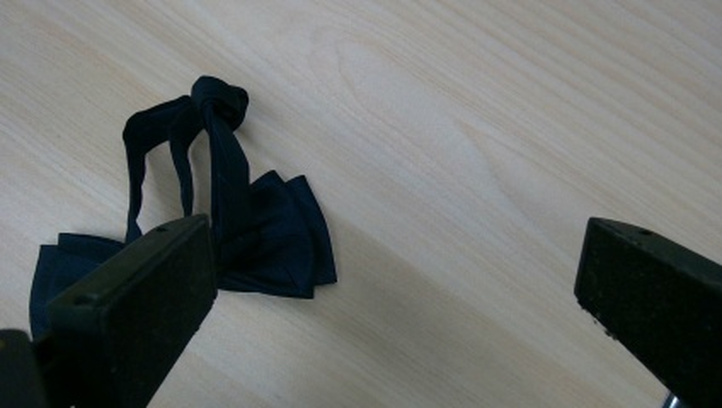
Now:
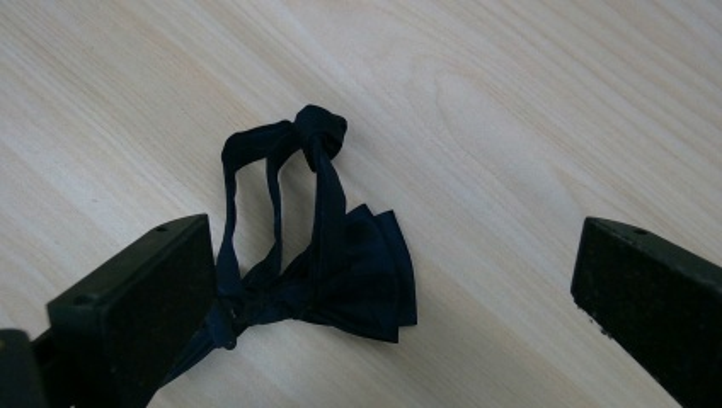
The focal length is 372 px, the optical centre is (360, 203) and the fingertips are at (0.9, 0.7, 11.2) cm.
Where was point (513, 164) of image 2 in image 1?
[418, 121]
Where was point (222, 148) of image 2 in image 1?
[123, 129]
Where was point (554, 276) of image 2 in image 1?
[467, 223]
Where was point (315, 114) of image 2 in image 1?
[210, 85]
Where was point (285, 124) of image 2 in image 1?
[185, 100]
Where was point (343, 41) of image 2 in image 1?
[243, 20]
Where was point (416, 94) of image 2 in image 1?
[319, 64]
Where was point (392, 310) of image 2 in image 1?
[307, 268]
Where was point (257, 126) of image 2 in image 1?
[158, 104]
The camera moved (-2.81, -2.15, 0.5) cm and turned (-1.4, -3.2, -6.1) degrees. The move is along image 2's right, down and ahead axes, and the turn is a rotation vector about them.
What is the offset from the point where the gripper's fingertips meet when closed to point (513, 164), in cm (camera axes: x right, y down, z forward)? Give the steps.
In image 1: (418, 121)
Lens distortion: small
With the camera's turn undone = (418, 121) rotated by (1.4, 3.2, 6.1) degrees = (449, 118)
Parallax in x = 449 - 513 = -64 px
Pixels from centre = 449 - 360 = 89 px
Depth = (focal length · move right - pixels from centre · move ahead) / parallax = (372 · (-2.81) - 89 · 0.5) / (-64) = (-1045.32 - 44.5) / (-64) = -1089.82 / (-64) = 17.0 cm
Right of the camera = (x - centre x) · depth / focal length = (513 - 360) · 17.0 / 372 = 7.0 cm
Down from the camera = (y - centre y) · depth / focal length = (164 - 203) · 17.0 / 372 = -1.8 cm
From the fingertips = (right, down, depth) - fingertips = (7.0, -1.8, 17.0) - (0.9, 0.7, 11.2) = (6.1, -2.5, 5.8) cm
Is that point where the fingertips would close? no
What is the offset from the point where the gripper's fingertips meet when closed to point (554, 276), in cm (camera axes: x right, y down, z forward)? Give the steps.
In image 1: (467, 223)
Lens distortion: small
With the camera's turn undone = (467, 223) rotated by (1.4, 3.2, 6.1) degrees = (487, 227)
Parallax in x = 487 - 554 = -67 px
Pixels from centre = 487 - 360 = 127 px
Depth = (focal length · move right - pixels from centre · move ahead) / parallax = (372 · (-2.81) - 127 · 0.5) / (-67) = (-1045.32 - 63.5) / (-67) = -1108.82 / (-67) = 16.5 cm
Right of the camera = (x - centre x) · depth / focal length = (554 - 360) · 16.5 / 372 = 8.6 cm
Down from the camera = (y - centre y) · depth / focal length = (276 - 203) · 16.5 / 372 = 3.2 cm
From the fingertips = (right, down, depth) - fingertips = (8.6, 3.2, 16.5) - (0.9, 0.7, 11.2) = (7.7, 2.5, 5.3) cm
Is that point where the fingertips would close? no
